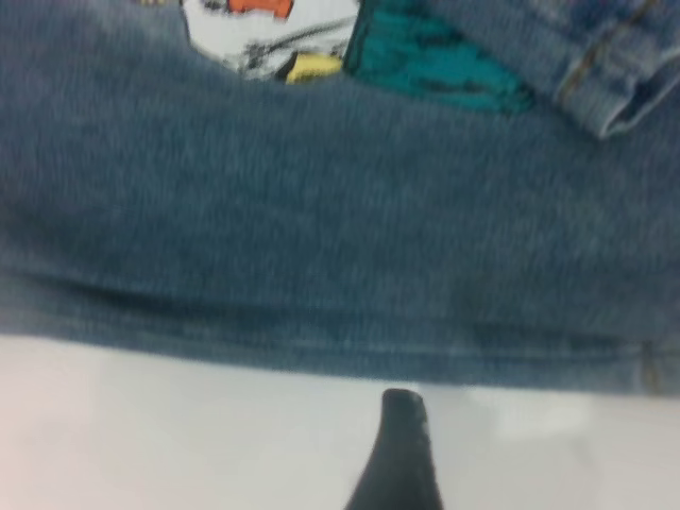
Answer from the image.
the spot at (247, 397) camera range: 0.224 meters.
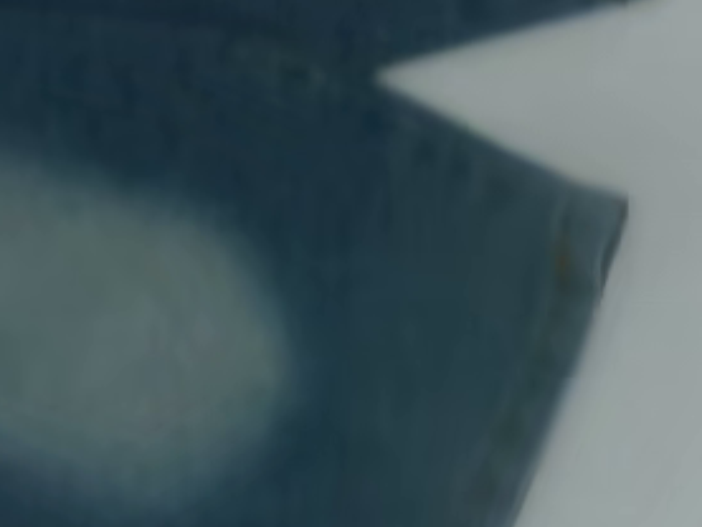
the spot at (421, 211) camera range: 0.501 meters.
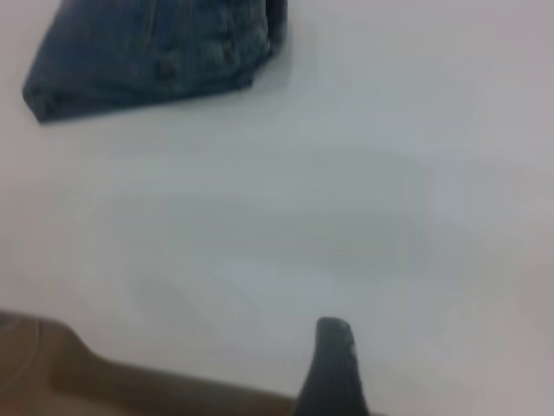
the spot at (425, 256) camera range: 0.482 meters.
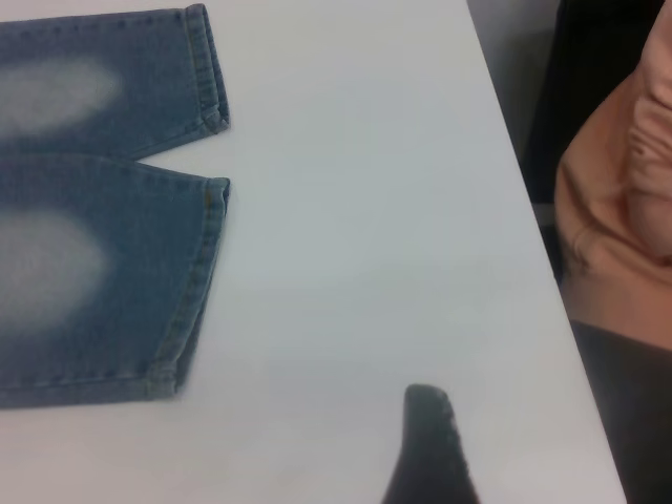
the spot at (25, 400) camera range: 0.432 meters.
